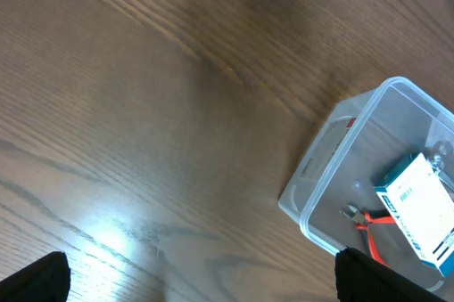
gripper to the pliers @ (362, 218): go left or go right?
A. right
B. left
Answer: A.
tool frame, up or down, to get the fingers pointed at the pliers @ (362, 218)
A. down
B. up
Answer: A.
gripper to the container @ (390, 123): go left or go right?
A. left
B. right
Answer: B.
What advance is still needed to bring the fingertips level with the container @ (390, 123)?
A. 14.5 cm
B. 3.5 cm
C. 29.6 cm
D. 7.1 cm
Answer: C.
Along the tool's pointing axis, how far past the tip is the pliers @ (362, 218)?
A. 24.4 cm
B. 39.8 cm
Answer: A.
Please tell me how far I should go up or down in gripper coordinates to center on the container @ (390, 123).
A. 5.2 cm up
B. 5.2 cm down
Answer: B.
